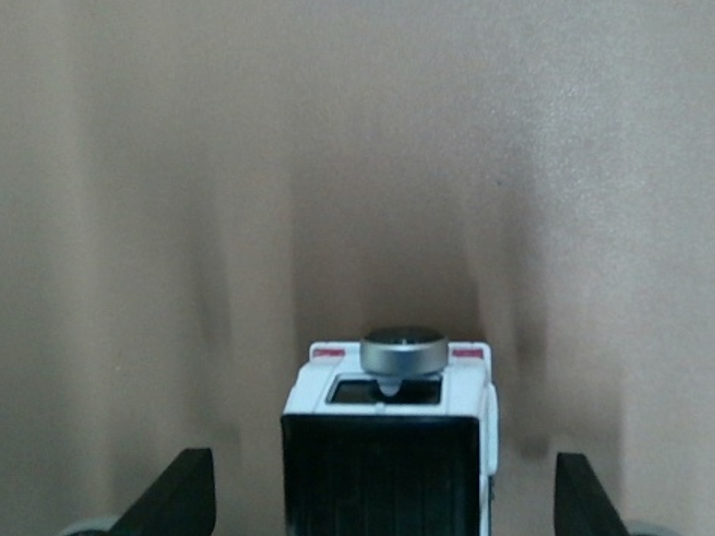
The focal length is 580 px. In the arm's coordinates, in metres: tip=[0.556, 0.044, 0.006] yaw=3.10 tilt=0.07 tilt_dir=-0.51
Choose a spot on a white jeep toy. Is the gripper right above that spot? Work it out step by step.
White jeep toy: at (391, 502)
Where the gripper would land: (390, 467)
Gap right in the picture ≈ 0.005 m
Gap up in the picture ≈ 0.010 m, ignoring height (the point only appears below the landing spot because of the viewpoint)
Picture right, in the arm's axes = (cos(yaw), sin(yaw)) = (cos(3.10), sin(3.10)) = (-0.999, 0.042)
Picture up, in the arm's axes = (-sin(yaw), cos(yaw)) = (-0.042, -0.999)
Move = gap right × picture right + gap up × picture up = 0.005 × (-0.999, 0.042) + 0.010 × (-0.042, -0.999) = (-0.005, -0.010) m
Goal = tip + move = (0.556, 0.044) + (-0.005, -0.010) = (0.551, 0.034) m
Length of the move = √((-0.005)² + (-0.010)²) = 0.011 m
Lined up (within 0.02 m)? 0.011 < 0.02, so yes
